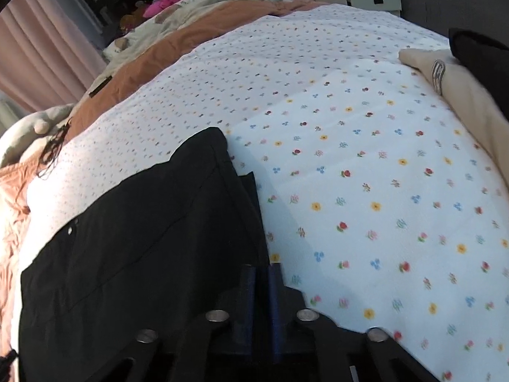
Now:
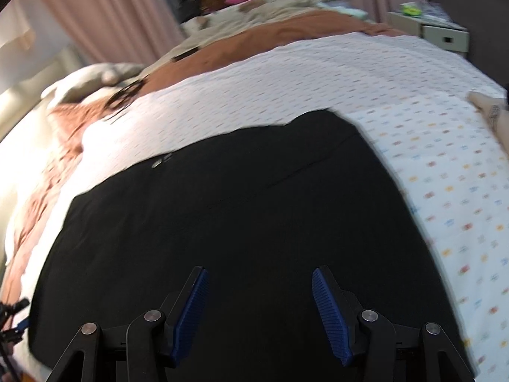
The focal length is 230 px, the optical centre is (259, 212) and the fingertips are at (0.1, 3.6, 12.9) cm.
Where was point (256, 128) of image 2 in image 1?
[139, 174]
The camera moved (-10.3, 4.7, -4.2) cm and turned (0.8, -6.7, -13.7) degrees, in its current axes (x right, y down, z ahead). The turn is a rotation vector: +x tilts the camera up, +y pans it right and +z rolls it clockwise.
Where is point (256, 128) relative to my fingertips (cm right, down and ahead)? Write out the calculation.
Match in image 1: (139, 174)
Lens distortion: too large to triangulate
Estimated depth ≈ 32.9 cm
Right of the camera ≈ -0.4 cm
Down from the camera ≈ -12.6 cm
From the fingertips = (right, down, depth) - fingertips = (-0.4, -12.6, 32.9) - (0.1, 3.6, 12.9) = (-0.5, -16.2, 20.0) cm
Between the fingers? no
